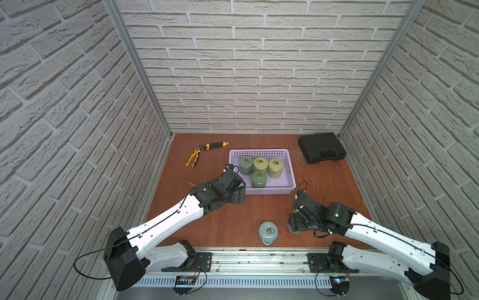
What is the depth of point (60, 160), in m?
0.53
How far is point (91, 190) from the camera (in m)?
0.64
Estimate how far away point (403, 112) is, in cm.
77.2
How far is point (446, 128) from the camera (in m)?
0.60
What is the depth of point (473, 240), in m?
0.54
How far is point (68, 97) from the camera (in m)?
0.55
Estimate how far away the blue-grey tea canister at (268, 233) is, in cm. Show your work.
Physical size: about 8.1 cm
Edge pixels: (259, 233), (278, 233)
Size in the image = 278 - 259 = 19 px
Focal length: about 180 px
Distance = focal length * physical size / size in the image = 180 * 8.1 / 19 = 76.7 cm
